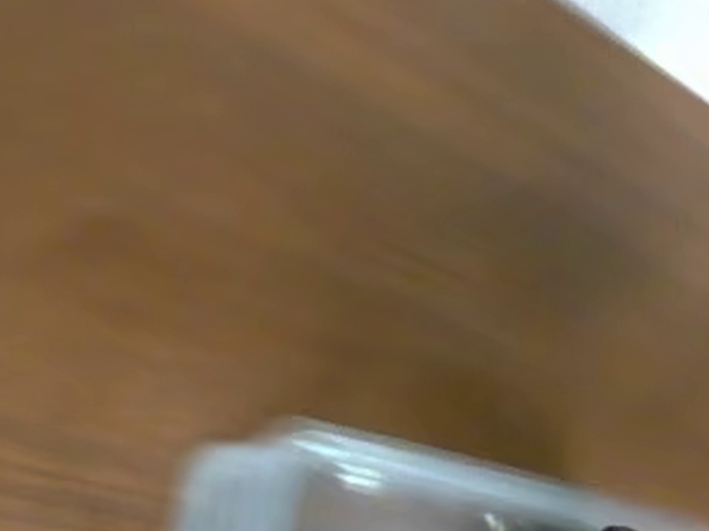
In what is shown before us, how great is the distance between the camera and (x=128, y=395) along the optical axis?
0.344 m

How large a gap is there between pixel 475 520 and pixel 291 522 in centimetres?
12.0

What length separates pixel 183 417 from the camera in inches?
14.10

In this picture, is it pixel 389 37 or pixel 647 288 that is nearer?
pixel 389 37

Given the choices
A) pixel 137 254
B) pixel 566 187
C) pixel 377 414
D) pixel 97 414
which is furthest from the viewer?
pixel 566 187

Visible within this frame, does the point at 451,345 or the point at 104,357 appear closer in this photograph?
the point at 104,357

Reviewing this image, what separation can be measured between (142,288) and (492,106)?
0.264m

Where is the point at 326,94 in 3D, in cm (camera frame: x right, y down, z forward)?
(-1.7, -9.4, 43.9)

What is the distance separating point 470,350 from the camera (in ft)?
1.537

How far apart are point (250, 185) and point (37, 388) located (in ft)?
0.492

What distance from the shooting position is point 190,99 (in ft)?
1.274

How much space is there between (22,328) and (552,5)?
0.417 m

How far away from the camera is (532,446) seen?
19.08 inches

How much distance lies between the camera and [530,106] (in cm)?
53.3

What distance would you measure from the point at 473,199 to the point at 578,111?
0.404 ft

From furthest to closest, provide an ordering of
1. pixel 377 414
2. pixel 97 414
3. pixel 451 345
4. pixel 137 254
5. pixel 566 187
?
pixel 566 187
pixel 451 345
pixel 377 414
pixel 137 254
pixel 97 414

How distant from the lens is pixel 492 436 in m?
0.467

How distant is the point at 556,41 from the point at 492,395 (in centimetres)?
24.8

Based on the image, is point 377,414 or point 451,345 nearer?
point 377,414

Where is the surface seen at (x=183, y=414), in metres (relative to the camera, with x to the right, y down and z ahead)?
(-0.081, 0.071, 0.358)

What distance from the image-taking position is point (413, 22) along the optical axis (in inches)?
19.12

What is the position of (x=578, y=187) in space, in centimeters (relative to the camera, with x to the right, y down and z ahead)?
(14.3, -5.0, 54.8)

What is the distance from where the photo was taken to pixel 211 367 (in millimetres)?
371
